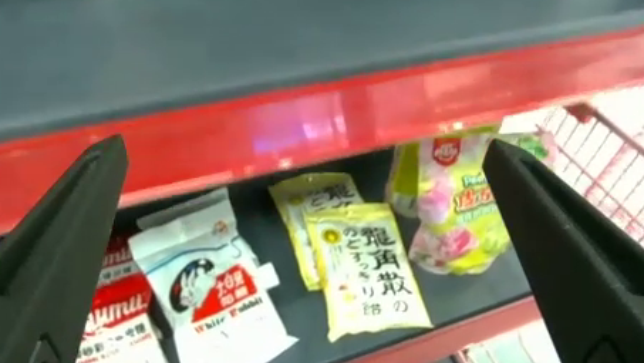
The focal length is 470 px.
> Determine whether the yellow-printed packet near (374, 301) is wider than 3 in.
yes
